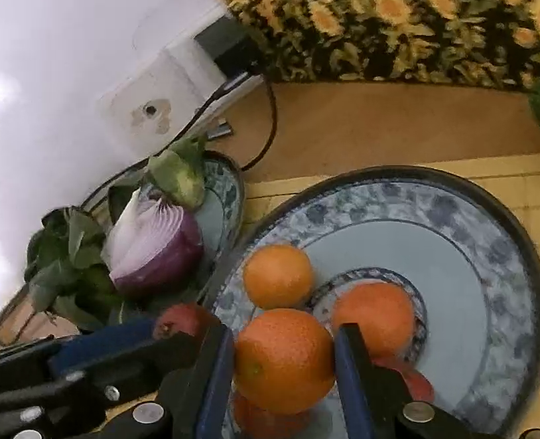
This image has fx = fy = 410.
Can you tell me which is farther away, point column 433, row 286 or point column 490, row 334? That would be point column 433, row 286.
How much distance separates the camera from point column 52, row 126? Maybe 0.365 m.
Work out how far point column 224, row 277 is from the camera's viewpoint. Roughly 0.230 m.
